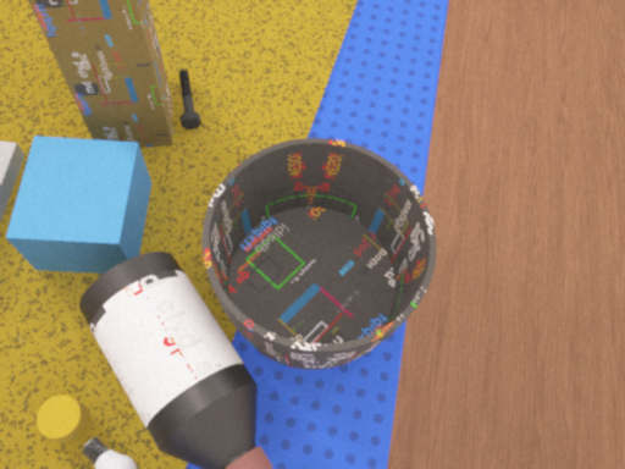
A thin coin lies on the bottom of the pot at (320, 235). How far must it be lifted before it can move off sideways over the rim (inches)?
3 inches

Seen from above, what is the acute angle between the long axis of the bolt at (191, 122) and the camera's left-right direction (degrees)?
78 deg

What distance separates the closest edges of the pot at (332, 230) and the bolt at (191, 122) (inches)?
4 inches

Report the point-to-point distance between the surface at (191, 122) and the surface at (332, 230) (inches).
5 inches

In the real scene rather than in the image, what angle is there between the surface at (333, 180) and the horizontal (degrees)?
84 deg

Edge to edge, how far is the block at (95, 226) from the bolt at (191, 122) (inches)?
2 inches

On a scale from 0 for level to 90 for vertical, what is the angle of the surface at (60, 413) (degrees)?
0 deg

